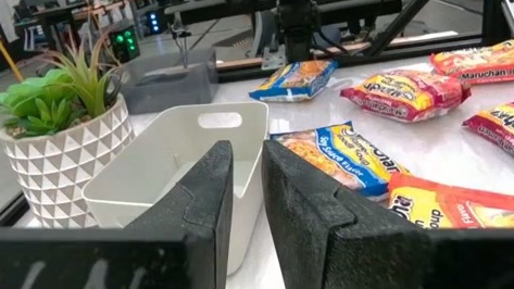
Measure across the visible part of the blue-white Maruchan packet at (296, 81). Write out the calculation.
Physical size ≈ 12.8 cm
Opposite edges: (259, 87), (330, 77)
Apparent size = √((330 - 259)² + (87 - 77)²) = 72 px
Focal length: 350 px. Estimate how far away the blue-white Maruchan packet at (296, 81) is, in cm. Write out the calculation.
Distance = focal length × physical size / apparent size = 350 × 12.8 / 72 = 62.2 cm
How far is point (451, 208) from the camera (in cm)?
27.6
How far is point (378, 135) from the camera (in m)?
0.46
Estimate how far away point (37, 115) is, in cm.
35.0
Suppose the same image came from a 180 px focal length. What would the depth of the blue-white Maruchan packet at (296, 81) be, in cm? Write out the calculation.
Distance = focal length × physical size / apparent size = 180 × 12.8 / 72 = 32.0 cm
